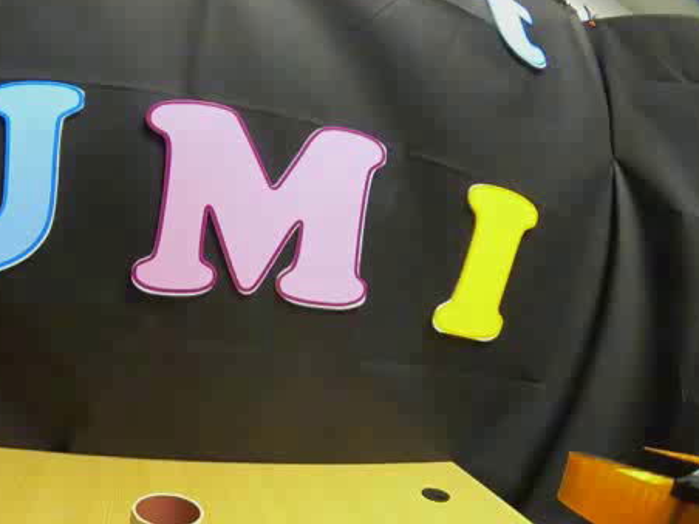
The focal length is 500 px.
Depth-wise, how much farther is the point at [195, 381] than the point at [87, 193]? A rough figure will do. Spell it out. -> eleven centimetres
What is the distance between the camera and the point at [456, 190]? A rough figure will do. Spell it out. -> eighty-four centimetres
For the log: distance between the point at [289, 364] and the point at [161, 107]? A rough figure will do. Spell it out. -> forty-eight centimetres
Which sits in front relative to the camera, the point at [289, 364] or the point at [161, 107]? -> the point at [161, 107]
